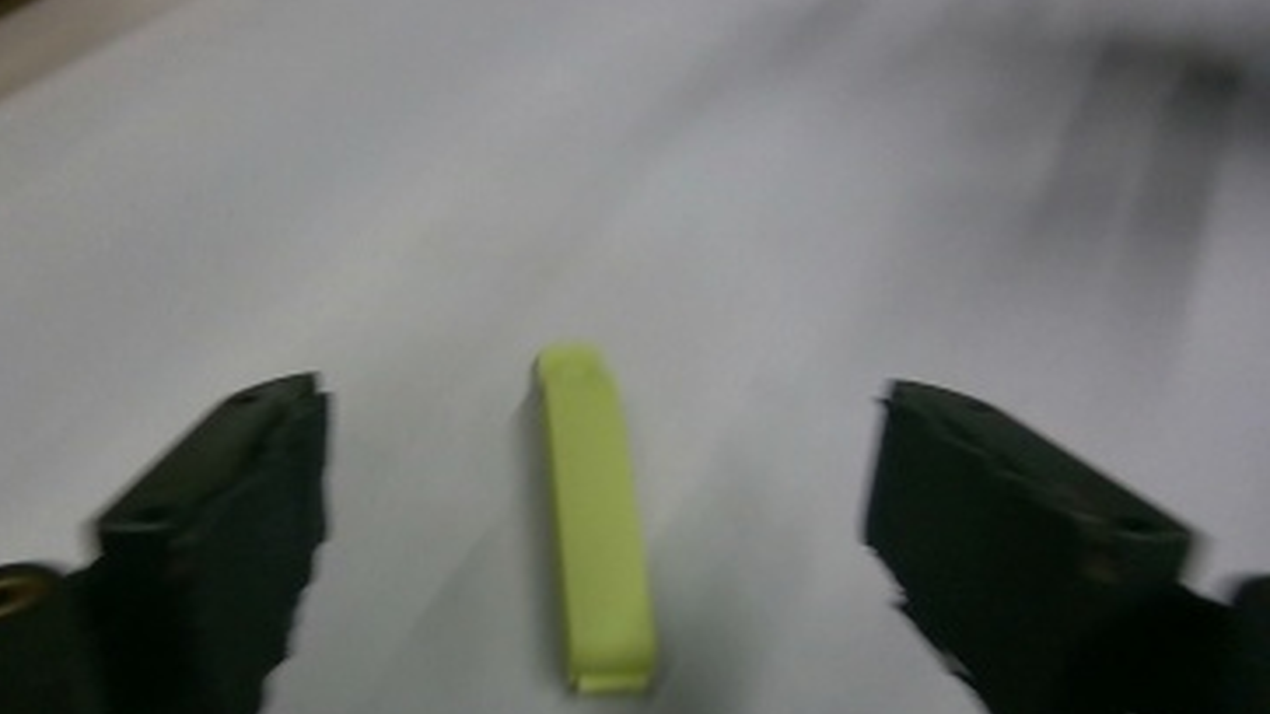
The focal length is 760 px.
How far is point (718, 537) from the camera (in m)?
0.135
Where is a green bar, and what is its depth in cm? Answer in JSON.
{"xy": [596, 512], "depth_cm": 12.5}
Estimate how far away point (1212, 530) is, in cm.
14.3
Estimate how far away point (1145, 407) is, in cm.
15.8
